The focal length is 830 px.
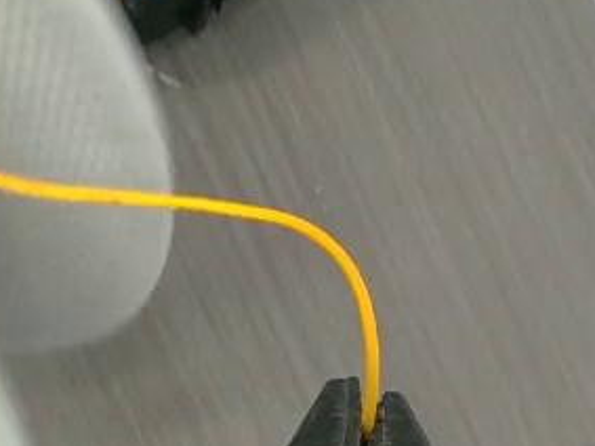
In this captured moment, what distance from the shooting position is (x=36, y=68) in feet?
0.565

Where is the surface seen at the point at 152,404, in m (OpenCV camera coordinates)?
(-0.079, 0.101, 0.457)

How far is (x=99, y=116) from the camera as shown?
17.6 centimetres

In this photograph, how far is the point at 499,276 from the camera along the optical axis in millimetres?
533

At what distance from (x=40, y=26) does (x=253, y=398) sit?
337 millimetres

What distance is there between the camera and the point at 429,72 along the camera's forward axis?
557mm

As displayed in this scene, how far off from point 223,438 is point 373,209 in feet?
0.553

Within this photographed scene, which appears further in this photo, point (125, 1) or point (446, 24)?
point (446, 24)

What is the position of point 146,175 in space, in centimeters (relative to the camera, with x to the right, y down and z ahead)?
(-3.2, -1.0, 18.4)

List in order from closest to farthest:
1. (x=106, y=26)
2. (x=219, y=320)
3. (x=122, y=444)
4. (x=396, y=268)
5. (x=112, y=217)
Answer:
(x=106, y=26) < (x=112, y=217) < (x=122, y=444) < (x=219, y=320) < (x=396, y=268)

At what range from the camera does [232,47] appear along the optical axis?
1.721ft

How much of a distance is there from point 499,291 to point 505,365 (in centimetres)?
4.9

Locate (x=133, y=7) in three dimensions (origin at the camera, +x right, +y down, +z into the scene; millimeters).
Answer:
(-86, -114, 464)

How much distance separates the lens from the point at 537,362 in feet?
1.718

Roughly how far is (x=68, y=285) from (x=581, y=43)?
48.6 centimetres

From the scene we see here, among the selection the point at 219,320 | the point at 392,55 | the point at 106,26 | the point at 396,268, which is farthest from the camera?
the point at 392,55

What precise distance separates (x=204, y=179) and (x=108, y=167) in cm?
31.3

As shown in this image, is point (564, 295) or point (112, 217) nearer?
point (112, 217)

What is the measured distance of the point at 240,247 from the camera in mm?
493

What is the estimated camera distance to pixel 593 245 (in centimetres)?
55.8

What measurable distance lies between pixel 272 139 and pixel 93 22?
14.02 inches

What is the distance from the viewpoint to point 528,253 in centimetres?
54.3

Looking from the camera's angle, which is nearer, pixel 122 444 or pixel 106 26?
pixel 106 26
